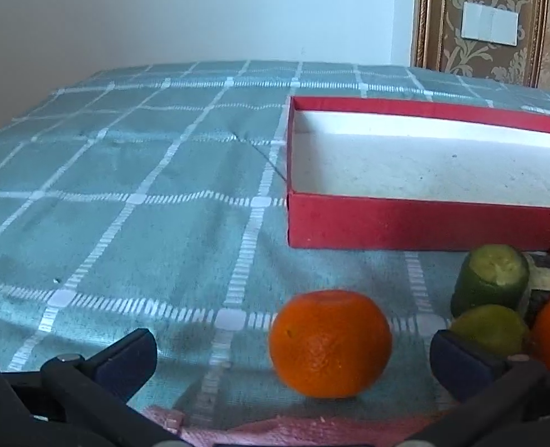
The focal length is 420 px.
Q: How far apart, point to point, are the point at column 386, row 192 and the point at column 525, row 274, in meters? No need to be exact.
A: 0.13 meters
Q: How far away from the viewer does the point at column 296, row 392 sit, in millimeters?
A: 146 millimeters
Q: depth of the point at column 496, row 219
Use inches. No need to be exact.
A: 8 inches
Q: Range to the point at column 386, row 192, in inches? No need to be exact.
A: 11 inches
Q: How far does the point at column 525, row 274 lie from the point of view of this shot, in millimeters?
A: 154 millimeters
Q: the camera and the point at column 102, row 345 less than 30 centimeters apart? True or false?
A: True
